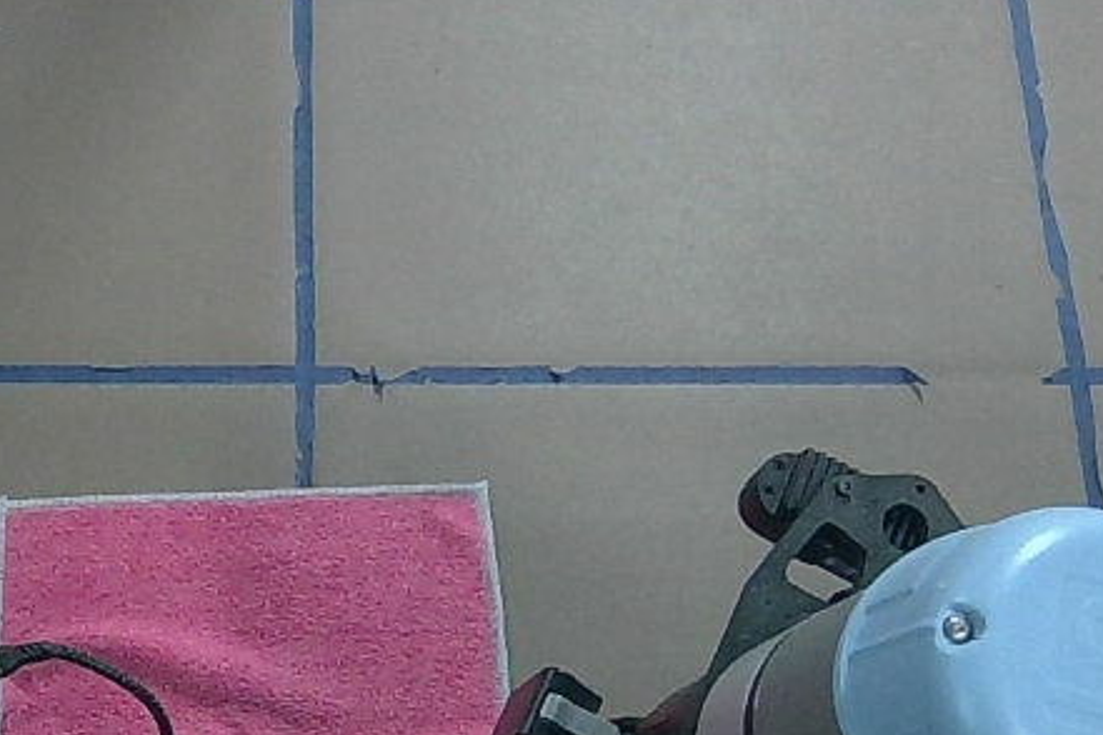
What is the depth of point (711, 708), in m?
0.50
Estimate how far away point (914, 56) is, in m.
0.97
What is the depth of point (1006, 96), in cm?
96.9
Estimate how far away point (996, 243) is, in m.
0.93
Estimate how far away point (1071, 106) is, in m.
0.96
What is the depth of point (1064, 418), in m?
0.89
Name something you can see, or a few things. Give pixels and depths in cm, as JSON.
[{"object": "pink towel with white hem", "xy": [263, 711], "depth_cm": 82.9}]
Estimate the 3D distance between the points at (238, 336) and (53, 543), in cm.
14.6
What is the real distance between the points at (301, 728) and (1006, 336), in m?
0.42
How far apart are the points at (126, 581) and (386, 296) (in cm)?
20.6
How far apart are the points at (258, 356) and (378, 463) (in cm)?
8.5
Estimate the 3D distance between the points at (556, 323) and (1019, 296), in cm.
24.6
